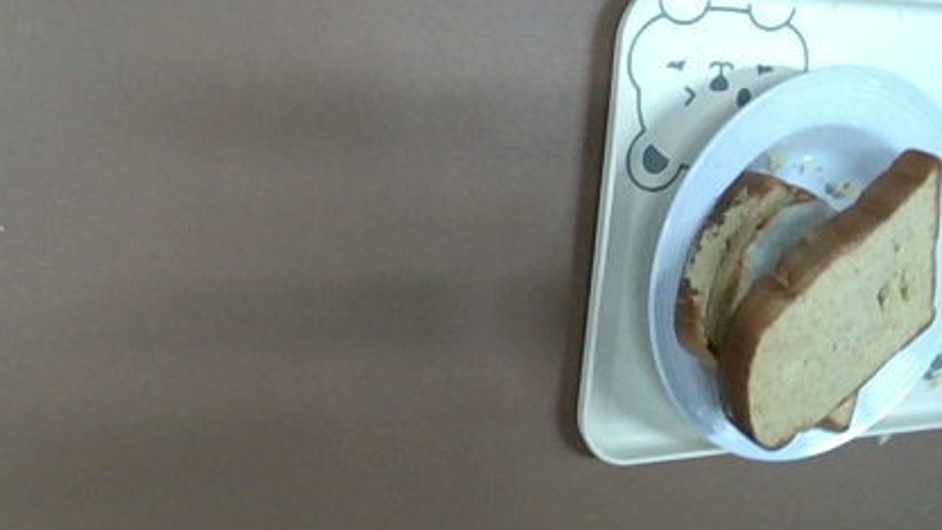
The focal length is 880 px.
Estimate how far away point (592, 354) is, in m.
0.47
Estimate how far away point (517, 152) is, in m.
0.45
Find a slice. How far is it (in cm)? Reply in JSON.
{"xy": [845, 297], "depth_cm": 41.9}
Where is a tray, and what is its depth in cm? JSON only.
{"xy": [705, 41], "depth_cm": 46.2}
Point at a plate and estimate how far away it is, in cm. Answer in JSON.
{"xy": [827, 127], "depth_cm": 47.5}
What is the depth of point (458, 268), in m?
0.45
